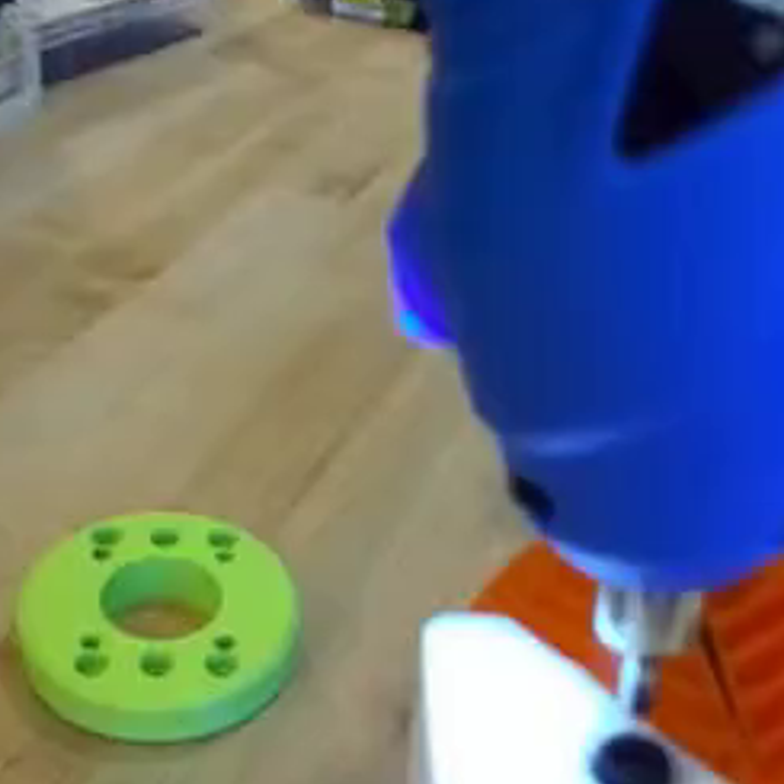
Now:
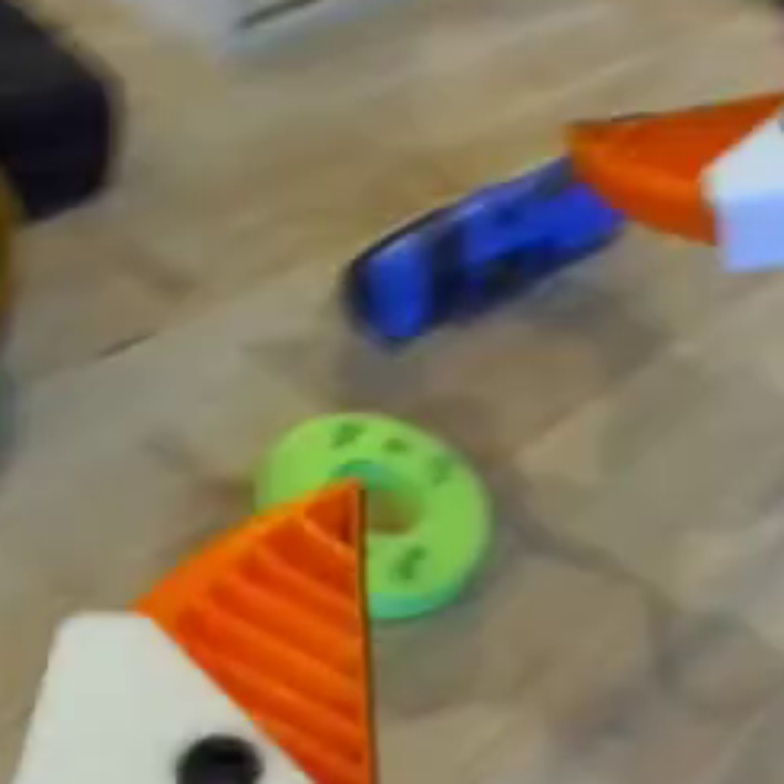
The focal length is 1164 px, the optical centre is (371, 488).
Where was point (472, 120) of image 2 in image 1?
[144, 203]
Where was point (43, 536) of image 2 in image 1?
out of view
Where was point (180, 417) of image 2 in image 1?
out of view
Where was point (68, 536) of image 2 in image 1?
out of view
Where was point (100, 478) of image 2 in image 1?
out of view
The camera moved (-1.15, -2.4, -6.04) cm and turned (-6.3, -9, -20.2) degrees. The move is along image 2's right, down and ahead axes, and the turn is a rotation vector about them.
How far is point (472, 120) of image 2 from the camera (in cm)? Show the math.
Same point in image 1: (144, 203)
Lens distortion: small
Without the rotation = (144, 203) rotated by (6.3, 9, 20.2) degrees = (458, 38)
Shift in y = 38 - 120 = -82 px
Pixels from centre = 38 - 488 = -450 px
Depth = (focal length * move down - pixels from centre * move ahead) / shift = (1164 * (-2.4) - (-450) * (-6.04)) / (-82) = (-2793.6 - 2718) / (-82) = -5511.6 / (-82) = 67.2 cm
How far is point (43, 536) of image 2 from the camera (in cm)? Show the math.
Same point in image 1: out of view, so can't triangulate
Depth: about 41.4 cm
